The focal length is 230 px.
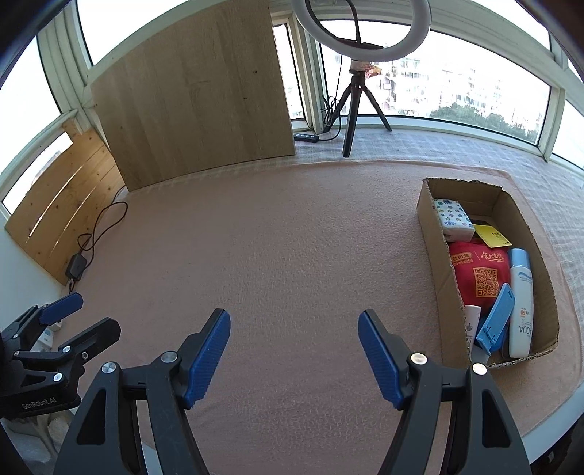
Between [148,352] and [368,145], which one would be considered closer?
[148,352]

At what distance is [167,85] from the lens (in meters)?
0.351

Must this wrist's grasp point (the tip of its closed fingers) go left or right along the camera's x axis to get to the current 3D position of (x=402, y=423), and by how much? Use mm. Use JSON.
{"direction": "right", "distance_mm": 31}

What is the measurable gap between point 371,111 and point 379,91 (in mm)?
68

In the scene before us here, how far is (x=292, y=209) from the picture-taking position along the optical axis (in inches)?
14.25

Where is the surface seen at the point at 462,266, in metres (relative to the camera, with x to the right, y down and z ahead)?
(0.196, 0.015, 0.207)

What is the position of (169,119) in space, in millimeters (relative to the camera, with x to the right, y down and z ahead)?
(-299, -324, 413)

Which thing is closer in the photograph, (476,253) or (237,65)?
(476,253)

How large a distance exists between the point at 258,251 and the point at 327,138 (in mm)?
349

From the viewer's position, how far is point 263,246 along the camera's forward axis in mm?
329

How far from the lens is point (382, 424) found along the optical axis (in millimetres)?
167

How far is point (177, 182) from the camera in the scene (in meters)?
0.510

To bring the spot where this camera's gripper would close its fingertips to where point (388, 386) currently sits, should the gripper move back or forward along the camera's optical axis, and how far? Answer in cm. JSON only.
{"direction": "back", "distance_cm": 6.2}

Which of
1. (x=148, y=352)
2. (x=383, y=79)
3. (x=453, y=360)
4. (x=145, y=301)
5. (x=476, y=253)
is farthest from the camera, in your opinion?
(x=383, y=79)

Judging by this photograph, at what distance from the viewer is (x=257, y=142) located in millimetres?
455

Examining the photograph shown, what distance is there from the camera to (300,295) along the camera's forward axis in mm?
273

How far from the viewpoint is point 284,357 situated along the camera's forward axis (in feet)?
0.758

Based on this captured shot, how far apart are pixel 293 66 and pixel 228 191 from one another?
356 mm

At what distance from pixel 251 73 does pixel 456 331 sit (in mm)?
532

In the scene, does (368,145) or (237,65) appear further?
(368,145)

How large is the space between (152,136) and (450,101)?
829mm

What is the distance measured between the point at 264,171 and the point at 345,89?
286 millimetres

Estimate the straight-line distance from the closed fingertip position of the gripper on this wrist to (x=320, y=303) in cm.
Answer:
13.8

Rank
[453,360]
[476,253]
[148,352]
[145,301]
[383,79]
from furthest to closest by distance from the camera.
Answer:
[383,79]
[145,301]
[148,352]
[476,253]
[453,360]

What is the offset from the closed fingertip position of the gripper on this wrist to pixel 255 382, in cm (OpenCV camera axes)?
(-4.2, 10.5, 8.9)

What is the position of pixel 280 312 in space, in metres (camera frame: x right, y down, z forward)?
(-0.016, 0.070, 0.264)

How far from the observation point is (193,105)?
39.2 cm
